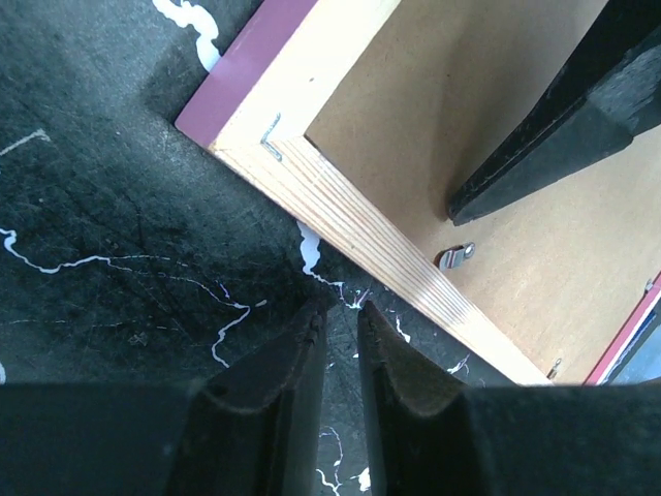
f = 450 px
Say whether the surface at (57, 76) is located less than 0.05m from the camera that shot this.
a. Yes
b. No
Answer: b
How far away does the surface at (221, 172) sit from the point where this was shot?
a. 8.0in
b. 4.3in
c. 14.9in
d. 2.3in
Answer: b
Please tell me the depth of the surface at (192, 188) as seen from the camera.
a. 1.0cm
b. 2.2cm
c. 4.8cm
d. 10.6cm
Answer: d
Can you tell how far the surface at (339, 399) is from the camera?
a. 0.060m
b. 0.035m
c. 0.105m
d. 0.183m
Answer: d
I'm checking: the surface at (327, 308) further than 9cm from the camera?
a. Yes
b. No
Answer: a
